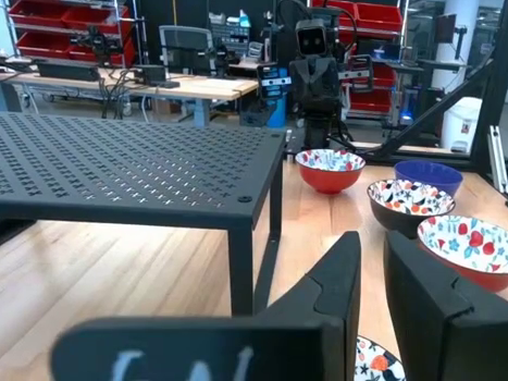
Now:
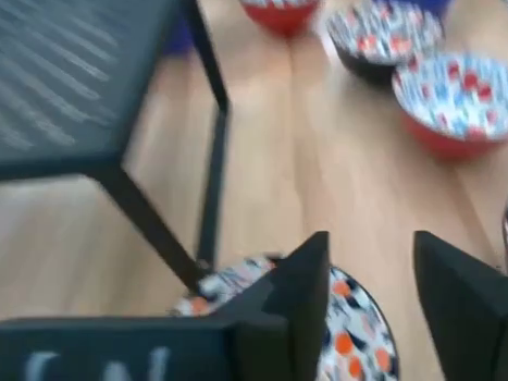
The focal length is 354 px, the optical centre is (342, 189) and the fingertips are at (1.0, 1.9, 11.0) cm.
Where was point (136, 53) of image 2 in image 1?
[264, 172]
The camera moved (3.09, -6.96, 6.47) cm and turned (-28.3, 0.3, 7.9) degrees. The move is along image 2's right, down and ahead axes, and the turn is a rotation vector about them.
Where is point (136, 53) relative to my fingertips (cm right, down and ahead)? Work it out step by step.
In image 1: (264, 172)
Lens distortion: small
Without the rotation = (264, 172) rotated by (28.3, -0.3, -7.9) degrees = (234, -10)
Parallax in x = 234 − 136 = 98 px
Pixels from centre = 234 − 342 = -108 px
Depth = (focal length × move right − pixels from centre × move ahead) ÷ parallax = (354 × 3.09 − (-108) × 6.47) ÷ 98 = (1093.86 − (-698.76)) ÷ 98 = 1792.62 ÷ 98 = 18.3 cm
Right of the camera ≈ -10.8 cm
Down from the camera ≈ -7.1 cm
Offset = (right, down, depth) − fingertips = (-10.8, -7.1, 18.3) − (1.0, 1.9, 11.0) = (-11.8, -9.0, 7.3) cm
Would closing now pinch that exact spot? no
